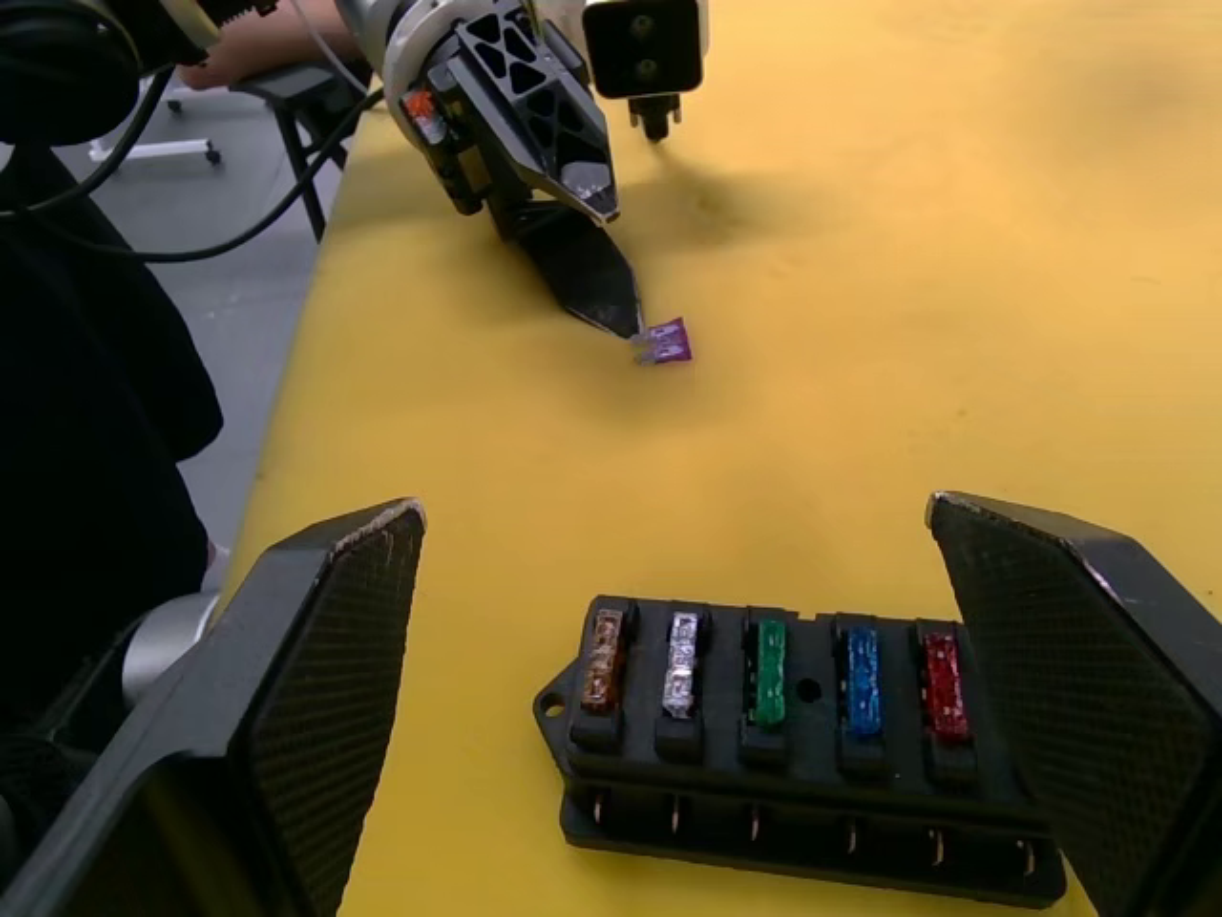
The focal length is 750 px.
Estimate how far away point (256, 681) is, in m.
0.060
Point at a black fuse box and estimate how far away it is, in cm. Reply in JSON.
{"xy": [802, 749], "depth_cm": 14.0}
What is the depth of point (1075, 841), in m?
0.074
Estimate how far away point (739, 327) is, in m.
0.259
